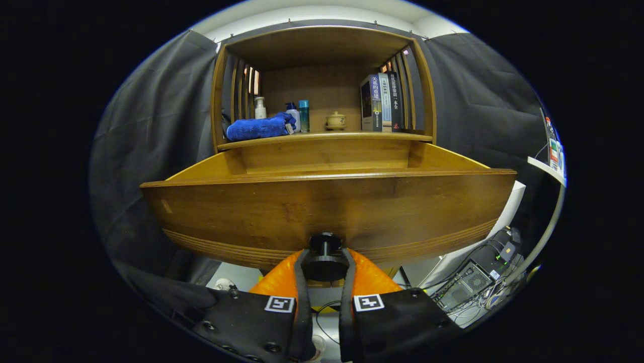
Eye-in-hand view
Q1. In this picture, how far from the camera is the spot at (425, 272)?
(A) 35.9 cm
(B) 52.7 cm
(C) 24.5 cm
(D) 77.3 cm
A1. (B) 52.7 cm

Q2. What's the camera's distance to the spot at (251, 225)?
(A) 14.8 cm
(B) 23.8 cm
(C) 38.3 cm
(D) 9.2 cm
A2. (A) 14.8 cm

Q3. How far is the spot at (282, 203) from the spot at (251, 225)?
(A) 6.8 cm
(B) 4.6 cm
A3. (B) 4.6 cm

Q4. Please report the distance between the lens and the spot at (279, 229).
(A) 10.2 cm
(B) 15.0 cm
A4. (B) 15.0 cm

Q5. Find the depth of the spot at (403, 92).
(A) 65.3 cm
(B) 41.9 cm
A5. (B) 41.9 cm

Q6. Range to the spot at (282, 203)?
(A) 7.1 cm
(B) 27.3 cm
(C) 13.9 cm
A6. (C) 13.9 cm

